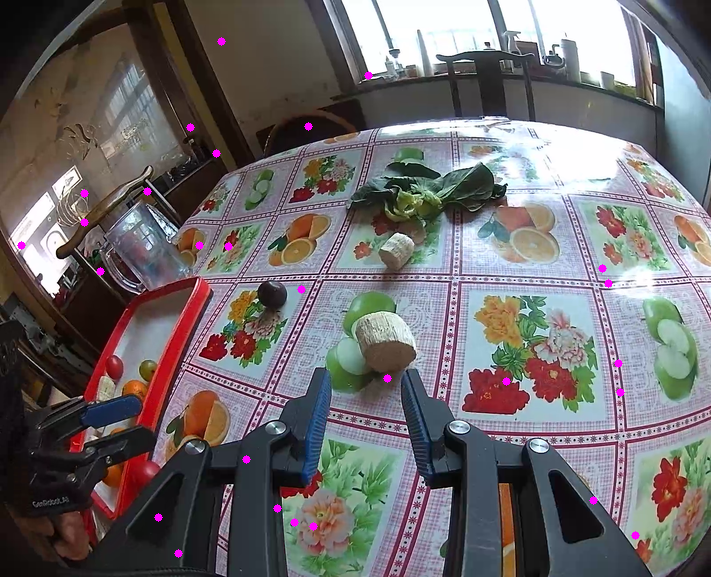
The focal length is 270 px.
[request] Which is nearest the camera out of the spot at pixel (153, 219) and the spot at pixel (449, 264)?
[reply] The nearer to the camera, of the spot at pixel (153, 219) and the spot at pixel (449, 264), is the spot at pixel (449, 264).
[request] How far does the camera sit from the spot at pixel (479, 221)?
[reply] From the lens, the spot at pixel (479, 221) is about 24.1 cm away.
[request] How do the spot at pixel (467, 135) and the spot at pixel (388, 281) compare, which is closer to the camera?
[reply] For the spot at pixel (467, 135) versus the spot at pixel (388, 281), closer to the camera is the spot at pixel (388, 281).
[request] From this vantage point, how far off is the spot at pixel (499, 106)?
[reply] In this image, the depth of the spot at pixel (499, 106) is roughly 87.8 cm.
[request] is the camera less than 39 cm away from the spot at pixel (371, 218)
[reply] yes
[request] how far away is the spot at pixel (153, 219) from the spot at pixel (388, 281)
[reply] From the spot at pixel (388, 281) to the spot at pixel (153, 219) it is 34.3 cm.
